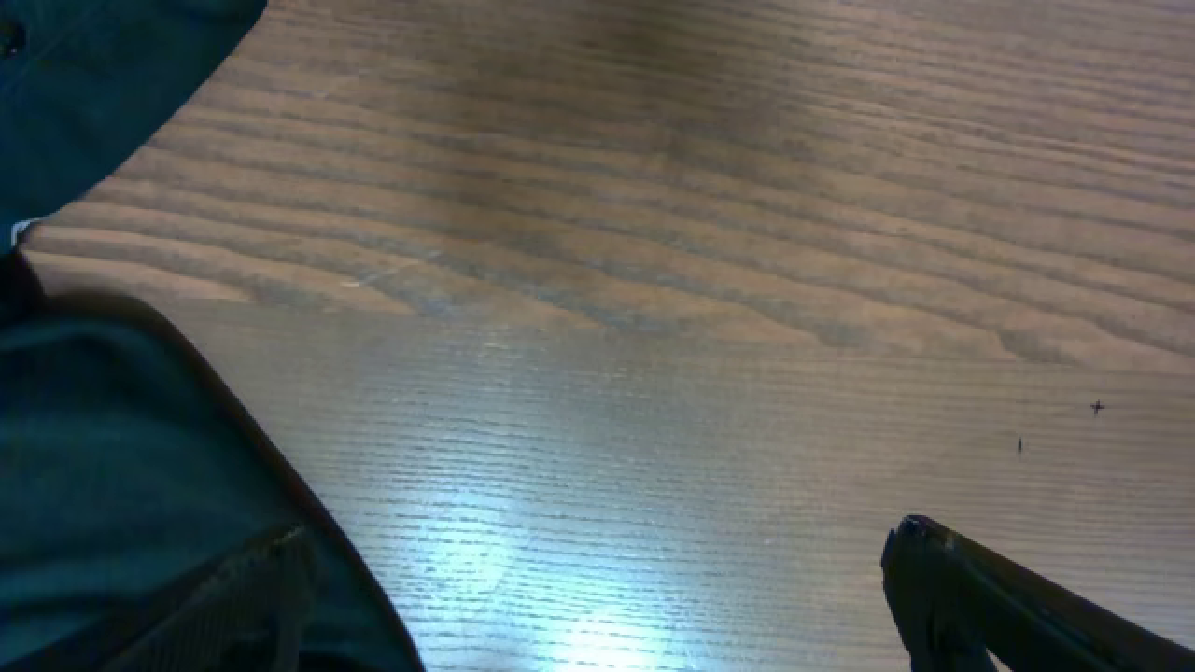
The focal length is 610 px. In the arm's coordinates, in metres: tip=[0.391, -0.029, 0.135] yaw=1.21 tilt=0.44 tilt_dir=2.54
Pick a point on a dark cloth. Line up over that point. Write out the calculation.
Dark cloth: at (146, 478)
Going straight down, the gripper lands at: (559, 410)
Error right in the picture ≈ -0.152 m
Error up in the picture ≈ -0.023 m
Picture right, in the arm's axes = (cos(yaw), sin(yaw)) = (cos(1.21), sin(1.21)) = (0.353, 0.936)
Picture up, in the arm's axes = (-sin(yaw), cos(yaw)) = (-0.936, 0.353)
Move = error right × picture right + error up × picture up = -0.152 × (0.353, 0.936) + (-0.023) × (-0.936, 0.353) = (-0.032, -0.150) m
New position = tip + move = (0.391, -0.029) + (-0.032, -0.150) = (0.359, -0.179) m
Length of the move = √((-0.032)² + (-0.150)²) = 0.153 m
Lined up already (within 0.02 m)? 0.153 ≥ 0.02, so no
